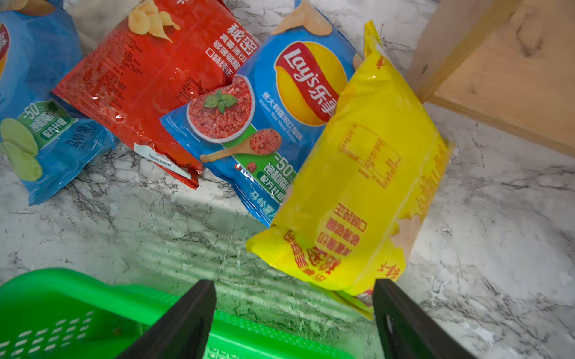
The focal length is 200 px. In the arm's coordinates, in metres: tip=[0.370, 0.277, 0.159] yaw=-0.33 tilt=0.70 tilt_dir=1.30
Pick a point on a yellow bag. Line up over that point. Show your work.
Yellow bag: at (366, 174)
Going straight down, the gripper lands at: (293, 268)
Gap right in the picture ≈ 0.054 m
Gap up in the picture ≈ 0.065 m
Picture right, in the arm's axes = (cos(yaw), sin(yaw)) = (cos(-0.33), sin(-0.33)) = (0.946, -0.324)
Picture up, in the arm's axes = (-sin(yaw), cos(yaw)) = (0.324, 0.946)
Move = gap right * picture right + gap up * picture up = 0.054 * (0.946, -0.324) + 0.065 * (0.324, 0.946) = (0.072, 0.044) m
Target = tip + move = (0.370, 0.277) + (0.072, 0.044) = (0.442, 0.321) m
Length of the move = sqrt(0.072^2 + 0.044^2) = 0.084 m
Lined up before the move (within 0.02 m)? 0.084 >= 0.02, so no
